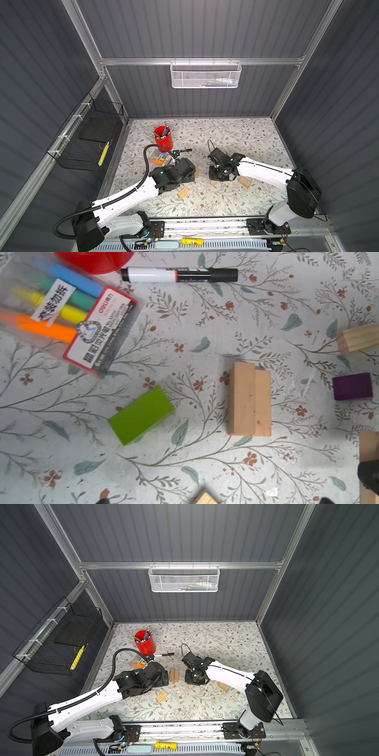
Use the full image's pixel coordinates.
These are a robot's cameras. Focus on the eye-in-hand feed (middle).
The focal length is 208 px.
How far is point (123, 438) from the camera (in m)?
0.20
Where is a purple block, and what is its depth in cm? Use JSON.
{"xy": [352, 386], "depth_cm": 26.8}
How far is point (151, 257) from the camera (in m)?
0.27
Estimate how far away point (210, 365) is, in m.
0.26
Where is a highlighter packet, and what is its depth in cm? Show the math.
Pixel: (55, 311)
Edge pixels: (36, 347), (80, 268)
Apparent size = √((80 - 36)² + (347 - 268)²) = 90 px
Actual size ≈ 9.6 cm
Distance from the camera = focal length × actual size / apparent size = 208 × 9.6 / 90 = 22.2 cm
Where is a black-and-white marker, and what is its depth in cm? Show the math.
Pixel: (178, 275)
Edge pixels: (120, 275), (238, 275)
Apparent size = 238 - 120 = 118 px
Actual size ≈ 14.5 cm
Distance from the camera = focal length × actual size / apparent size = 208 × 14.5 / 118 = 25.6 cm
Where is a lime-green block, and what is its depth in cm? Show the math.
Pixel: (142, 415)
Edge pixels: (132, 402), (151, 428)
Apparent size = √((151 - 132)² + (428 - 402)²) = 32 px
Actual size ≈ 3.1 cm
Distance from the camera = focal length × actual size / apparent size = 208 × 3.1 / 32 = 20.2 cm
